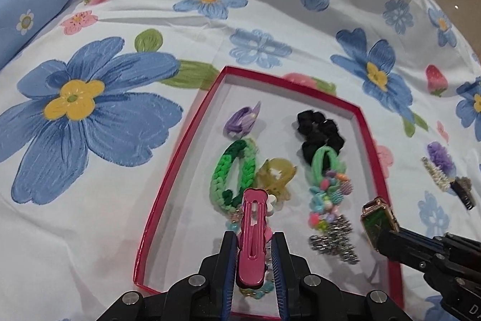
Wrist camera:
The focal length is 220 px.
1. Is the claim 'the purple flower clip at pixel (440, 155) is nearer the camera than the gold watch' true?
(A) yes
(B) no
(B)
2. Asked to hand over the right-hand one of the two as seen in the picture, which would you give, the purple flower clip at pixel (440, 155) or the purple bow?
(A) the purple flower clip
(B) the purple bow
(A)
3. From the camera's view, which of right or left makes the statement 'the rhinestone clip at pixel (435, 173) lies to the ___ of the black scrunchie' untrue?
(A) right
(B) left
(B)
4. Moving a pointer rightward across the image, is the rhinestone clip at pixel (435, 173) reached after the pink hair clip at pixel (253, 234)?
(A) no
(B) yes
(B)
5. If the camera were pointing due north, would the pink hair clip at pixel (253, 234) be east or west of the gold watch?
(A) east
(B) west
(B)
6. If a detector's box for the black scrunchie landed squarely on the purple flower clip at pixel (440, 155), is the box displaced to the left or right of where it belongs?
(A) right
(B) left
(A)
